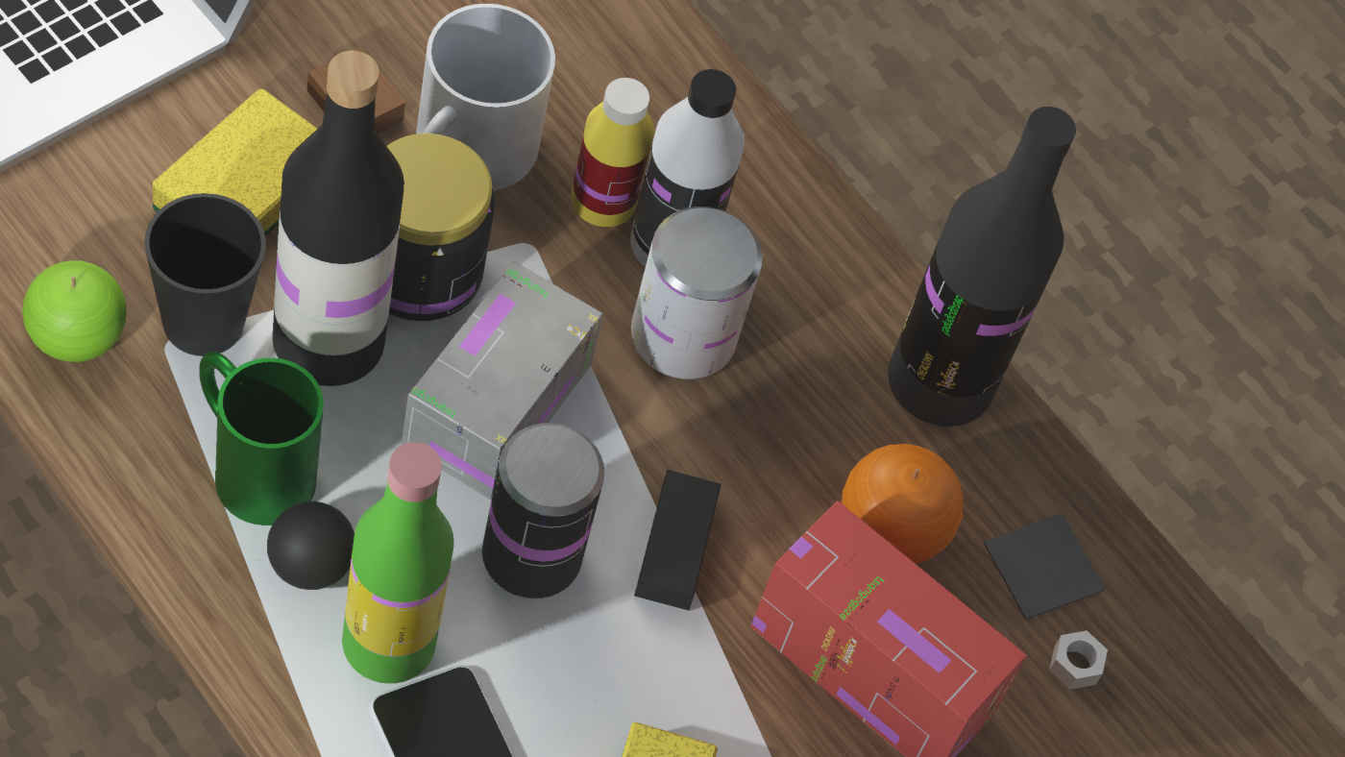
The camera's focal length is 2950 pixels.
Operator: The box at 501,375 is how far from the camera?
[A] 7.95m
[B] 4.95m
[C] 1.92m
[D] 3.09m
Robot: [C]
Operator: Work out whether the spot at 1314,53 or the can at 542,510 is the more distant one.
[A] the can at 542,510
[B] the spot at 1314,53
Robot: [B]
Operator: How distant is the can at 542,510 from the tile at 1043,566?
[A] 0.37m
[B] 0.63m
Robot: [A]
Operator: Tell me the distance from the viewpoint to the spot at 463,77.
[A] 2.10m
[B] 0.41m
[C] 1.22m
[D] 0.71m
Robot: [A]
Operator: What's the distance from my viewpoint to the tile at 1043,566?
[A] 2.94m
[B] 1.99m
Robot: [B]
Operator: Which is further into the scene, the spot at 518,475 or the spot at 793,107?
[A] the spot at 518,475
[B] the spot at 793,107
Robot: [B]
Operator: Depth reading at the spot at 1125,269?
[A] 3.29m
[B] 0.55m
[C] 1.81m
[D] 0.99m
Robot: [A]
